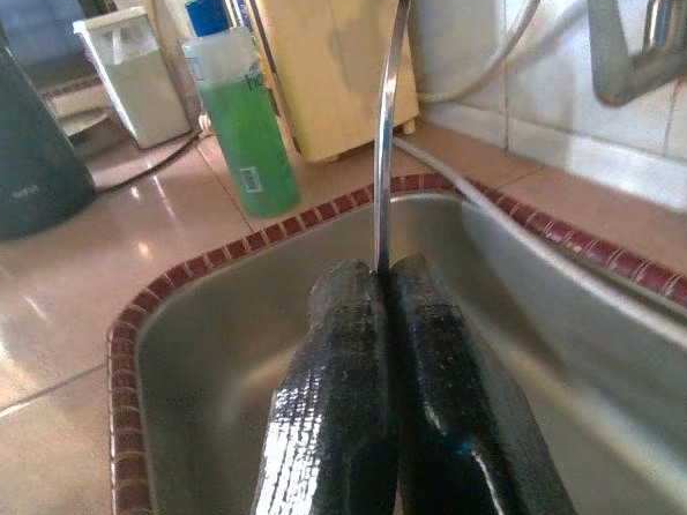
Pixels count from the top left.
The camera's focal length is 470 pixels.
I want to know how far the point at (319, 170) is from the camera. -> It's roughly 20.8 in from the lens.
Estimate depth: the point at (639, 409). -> The point at (639, 409) sits about 13.0 in away.
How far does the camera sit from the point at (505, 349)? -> 17.4 in or so.
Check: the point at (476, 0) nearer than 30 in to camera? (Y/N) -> Y
